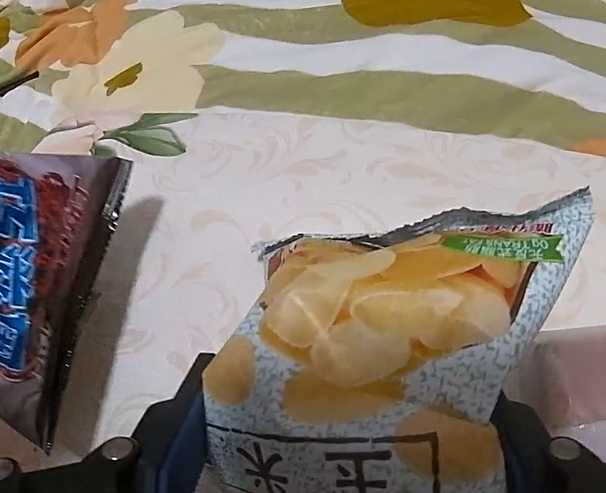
depth from camera for the spot at [404, 264]
I need it in mm.
Answer:
Around 95 millimeters.
Tell me if the spot at [567, 383] is beyond 60 millimeters from the camera.
Answer:
Yep.
From the camera's point of view, is the spot at [247, 43] or the spot at [143, 334] farther away?
Answer:
The spot at [247, 43], by depth.
Of the spot at [569, 15] and the spot at [258, 237], which lies nearer to the camera?
Answer:
That would be the spot at [258, 237].
